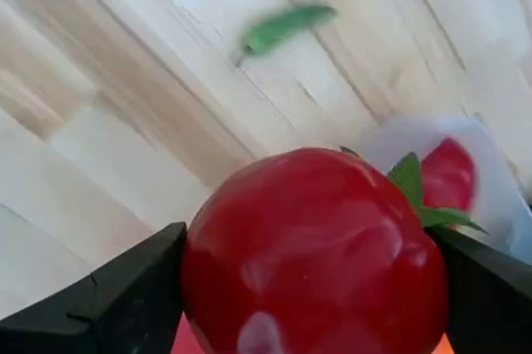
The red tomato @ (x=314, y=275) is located 3 cm from the end effector's fingertips.
